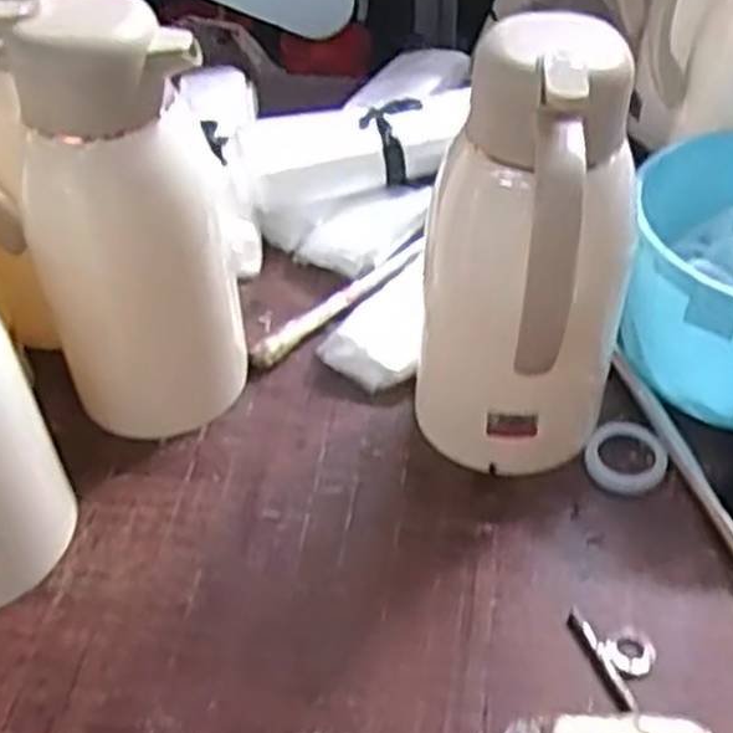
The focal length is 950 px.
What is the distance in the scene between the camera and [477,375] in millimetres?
617

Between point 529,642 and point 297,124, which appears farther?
point 297,124

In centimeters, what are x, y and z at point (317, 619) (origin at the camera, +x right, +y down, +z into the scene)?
(-3.0, 15.5, 57.7)

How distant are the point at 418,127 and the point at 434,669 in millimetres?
486

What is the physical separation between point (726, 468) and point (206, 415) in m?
0.37

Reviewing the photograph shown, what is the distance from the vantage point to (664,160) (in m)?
0.73

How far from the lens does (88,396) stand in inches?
25.79

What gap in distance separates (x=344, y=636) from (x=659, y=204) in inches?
16.49

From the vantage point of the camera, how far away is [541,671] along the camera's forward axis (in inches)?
21.75

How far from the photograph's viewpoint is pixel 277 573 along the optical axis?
0.60 m

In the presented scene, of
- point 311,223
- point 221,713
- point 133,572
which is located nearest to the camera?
point 221,713

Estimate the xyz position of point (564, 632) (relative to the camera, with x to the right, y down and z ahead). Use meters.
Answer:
(0.121, 0.162, 0.571)

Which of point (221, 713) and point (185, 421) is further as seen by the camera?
point (185, 421)

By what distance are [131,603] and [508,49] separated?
394 millimetres

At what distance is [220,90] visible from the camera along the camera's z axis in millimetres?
963

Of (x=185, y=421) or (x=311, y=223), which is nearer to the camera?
(x=185, y=421)

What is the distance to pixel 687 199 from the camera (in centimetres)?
75.7

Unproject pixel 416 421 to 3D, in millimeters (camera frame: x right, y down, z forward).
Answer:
(37, 41, 691)

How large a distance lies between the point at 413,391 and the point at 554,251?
23.2 centimetres

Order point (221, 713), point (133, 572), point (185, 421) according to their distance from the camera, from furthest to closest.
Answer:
point (185, 421) > point (133, 572) > point (221, 713)

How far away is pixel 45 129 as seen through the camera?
0.58m

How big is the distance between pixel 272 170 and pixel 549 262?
36.9 cm

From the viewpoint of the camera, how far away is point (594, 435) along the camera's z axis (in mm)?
681
